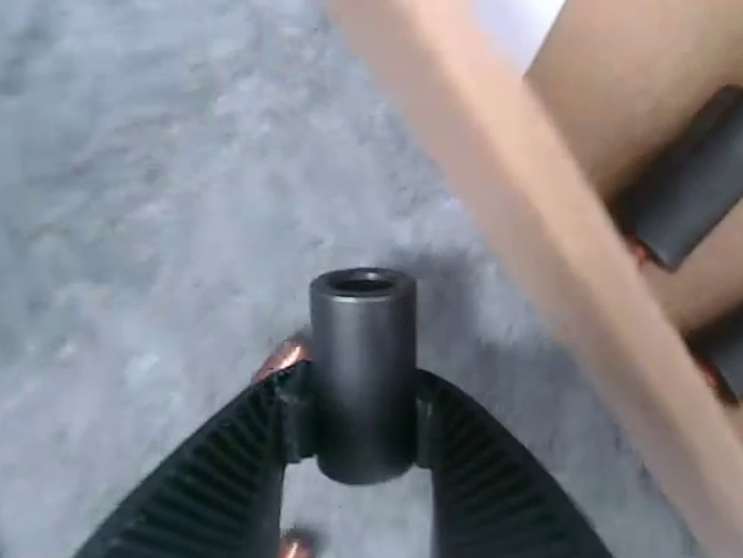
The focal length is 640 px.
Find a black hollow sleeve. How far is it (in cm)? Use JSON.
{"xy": [363, 308], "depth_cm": 10.2}
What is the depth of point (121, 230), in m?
0.13
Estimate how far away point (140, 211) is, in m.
0.13
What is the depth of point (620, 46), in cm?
12.8
